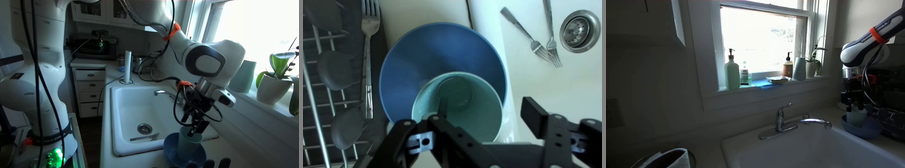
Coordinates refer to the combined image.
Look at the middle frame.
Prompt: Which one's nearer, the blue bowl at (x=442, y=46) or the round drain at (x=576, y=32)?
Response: the blue bowl

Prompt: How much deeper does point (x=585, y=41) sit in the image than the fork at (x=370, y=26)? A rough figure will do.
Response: approximately 23cm

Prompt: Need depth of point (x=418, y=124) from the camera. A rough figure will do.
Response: approximately 12cm

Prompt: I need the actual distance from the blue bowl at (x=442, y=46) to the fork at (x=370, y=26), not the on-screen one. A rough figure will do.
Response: approximately 11cm

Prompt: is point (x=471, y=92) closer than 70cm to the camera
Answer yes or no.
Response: yes

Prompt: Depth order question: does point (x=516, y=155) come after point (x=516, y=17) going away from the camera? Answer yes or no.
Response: no

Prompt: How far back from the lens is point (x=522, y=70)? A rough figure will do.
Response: approximately 47cm

